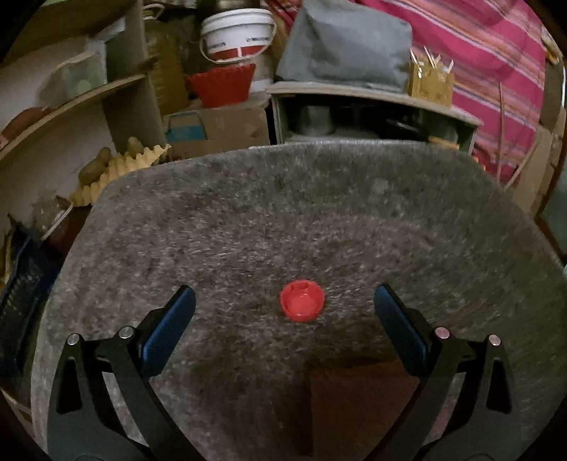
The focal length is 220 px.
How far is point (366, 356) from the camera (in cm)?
11.9
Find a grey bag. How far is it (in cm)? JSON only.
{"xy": [344, 46], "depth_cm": 52.0}
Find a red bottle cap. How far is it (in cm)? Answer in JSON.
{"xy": [302, 300], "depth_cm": 14.3}
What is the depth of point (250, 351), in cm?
12.9
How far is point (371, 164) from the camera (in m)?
0.29
